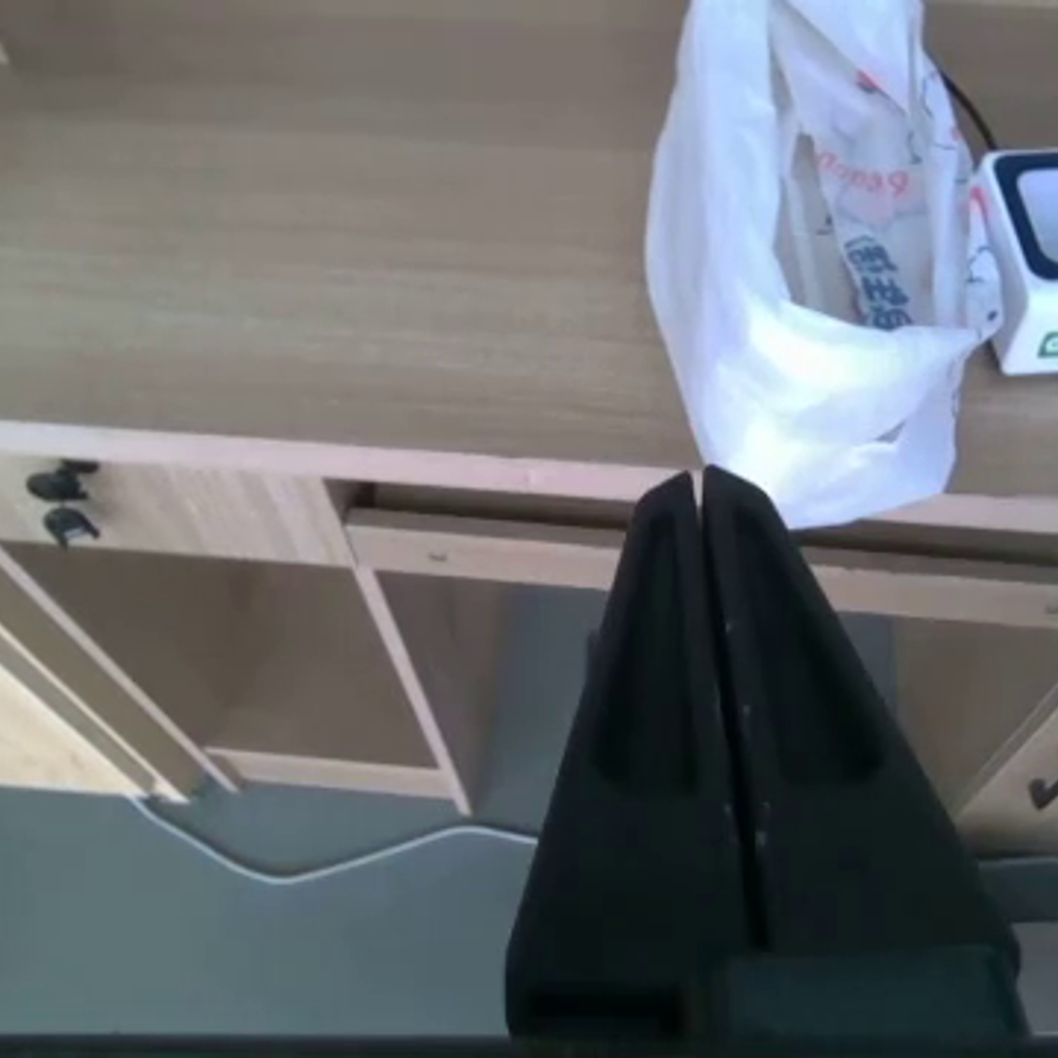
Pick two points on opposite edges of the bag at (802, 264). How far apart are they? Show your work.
Physical span ≈ 18.6 cm
Endpoints: (648, 264), (994, 264)
Span in the image = 994 - 648 = 346 px
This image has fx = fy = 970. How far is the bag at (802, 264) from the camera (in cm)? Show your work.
Distance from the camera = focal length × physical span / span in the image = 970 × 18.6 / 346 = 52.1 cm
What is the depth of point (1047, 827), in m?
0.97
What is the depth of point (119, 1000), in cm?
105.4
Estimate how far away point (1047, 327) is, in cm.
51.4
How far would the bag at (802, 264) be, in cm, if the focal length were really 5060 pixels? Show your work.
Distance from the camera = focal length × physical span / span in the image = 5060 × 18.6 / 346 = 272.0 cm
